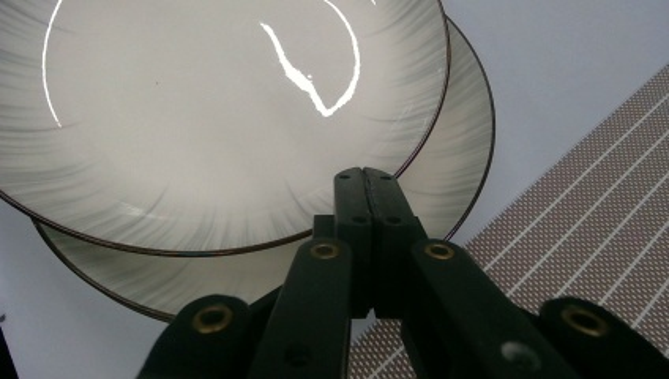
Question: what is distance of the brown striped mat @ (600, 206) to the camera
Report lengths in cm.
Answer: approximately 15.8 centimeters

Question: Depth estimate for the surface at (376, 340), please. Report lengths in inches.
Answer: approximately 5.1 inches

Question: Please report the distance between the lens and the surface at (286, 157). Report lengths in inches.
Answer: approximately 6.3 inches

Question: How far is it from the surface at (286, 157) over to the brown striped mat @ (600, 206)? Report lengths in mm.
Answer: approximately 148 millimeters

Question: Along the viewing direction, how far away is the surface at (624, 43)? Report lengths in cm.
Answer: approximately 21.3 centimeters

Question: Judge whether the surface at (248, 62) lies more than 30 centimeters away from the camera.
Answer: nope

